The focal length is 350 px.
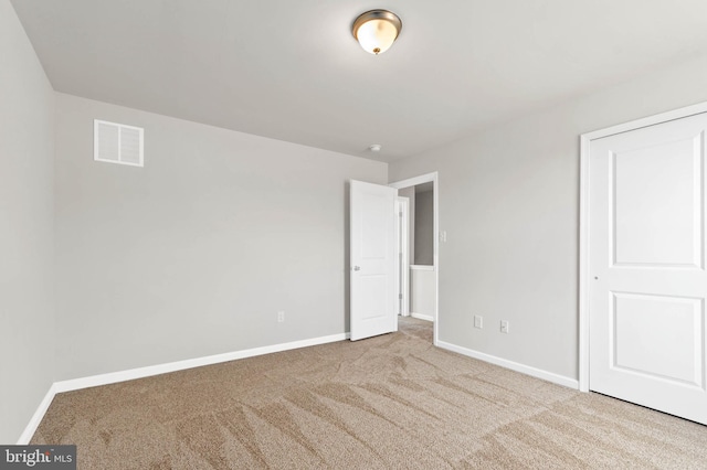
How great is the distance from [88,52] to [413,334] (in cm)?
439

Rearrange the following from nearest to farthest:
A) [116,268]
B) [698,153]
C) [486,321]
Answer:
[698,153] < [116,268] < [486,321]

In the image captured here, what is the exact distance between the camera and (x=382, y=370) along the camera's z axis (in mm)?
3346

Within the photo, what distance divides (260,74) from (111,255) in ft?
6.70

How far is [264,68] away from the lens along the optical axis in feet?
8.13

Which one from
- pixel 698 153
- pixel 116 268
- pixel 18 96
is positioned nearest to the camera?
pixel 18 96

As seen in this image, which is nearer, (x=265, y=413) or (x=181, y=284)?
(x=265, y=413)

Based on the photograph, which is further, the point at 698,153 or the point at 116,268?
the point at 116,268

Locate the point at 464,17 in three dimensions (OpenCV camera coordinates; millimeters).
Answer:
(615, -1209, 1936)

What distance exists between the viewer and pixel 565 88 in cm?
277

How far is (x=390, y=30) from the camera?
1.95 m

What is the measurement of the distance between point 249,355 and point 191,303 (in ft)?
2.75

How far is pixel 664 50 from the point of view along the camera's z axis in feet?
7.38

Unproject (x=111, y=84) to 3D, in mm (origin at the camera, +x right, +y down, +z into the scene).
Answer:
(-1875, -1166, 2701)

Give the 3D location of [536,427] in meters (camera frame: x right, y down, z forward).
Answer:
(1.18, 1.25, 2.26)

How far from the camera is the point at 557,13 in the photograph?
1908mm

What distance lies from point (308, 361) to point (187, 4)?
10.2 feet

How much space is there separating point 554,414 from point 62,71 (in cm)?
426

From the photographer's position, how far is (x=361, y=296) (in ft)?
14.7

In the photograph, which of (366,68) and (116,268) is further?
(116,268)

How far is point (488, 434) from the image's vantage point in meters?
2.18

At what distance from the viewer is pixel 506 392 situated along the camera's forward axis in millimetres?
2828

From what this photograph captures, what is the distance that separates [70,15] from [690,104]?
12.7 feet
